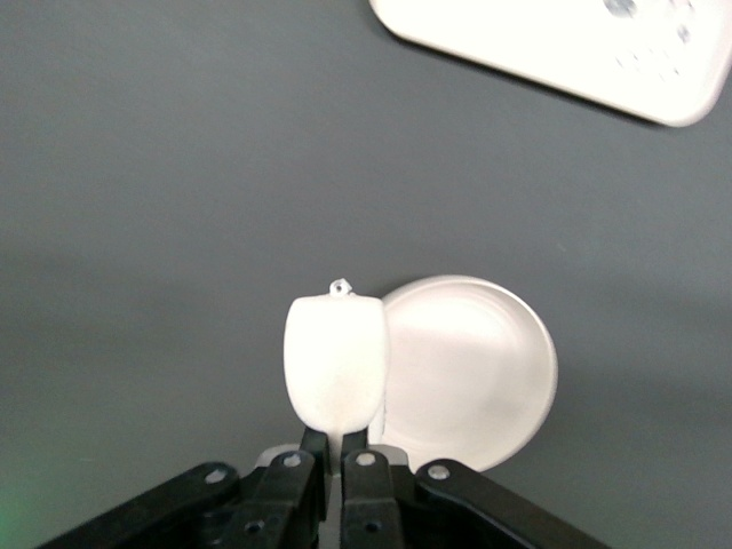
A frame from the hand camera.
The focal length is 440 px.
Q1. In the wrist camera image, does the empty plate at (480,366) need to be moved right or left to be at the bun?
A1. left

Q2. From the camera's view, compared with the bun, is the tray at (549,47) right or left?
A2. right

Q3. Is the bun slimmer than 0.015 m? Reply YES or NO.
A3. NO

